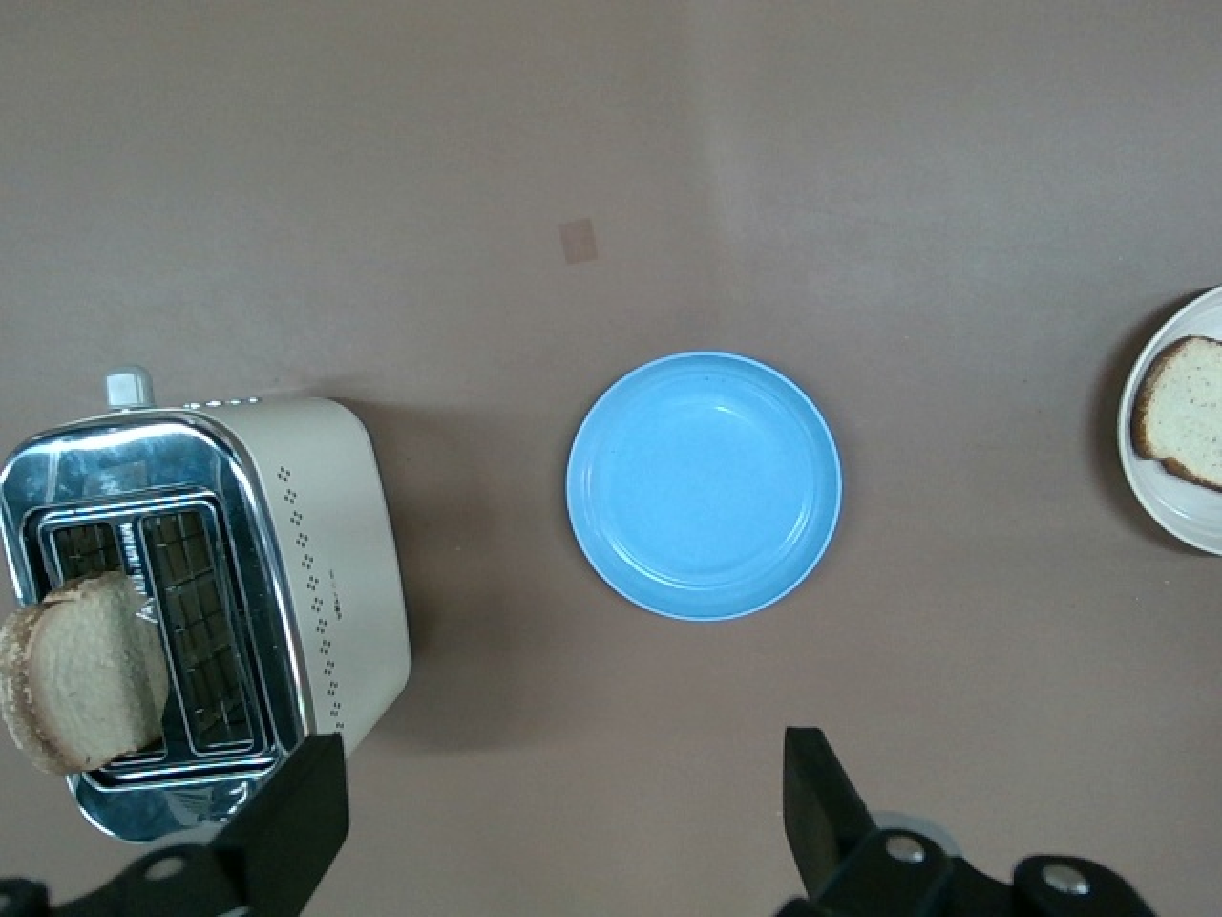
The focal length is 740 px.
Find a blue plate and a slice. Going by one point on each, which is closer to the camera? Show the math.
Blue plate: at (701, 463), depth ~ 55.1 cm
Slice: at (83, 660), depth ~ 39.1 cm
Compare the depths: 39.1 < 55.1
Closer to the camera: slice
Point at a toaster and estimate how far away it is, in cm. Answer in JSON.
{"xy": [239, 507], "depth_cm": 39.5}
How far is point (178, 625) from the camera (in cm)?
42.4
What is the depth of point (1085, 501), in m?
0.546
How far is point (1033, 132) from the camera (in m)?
0.514
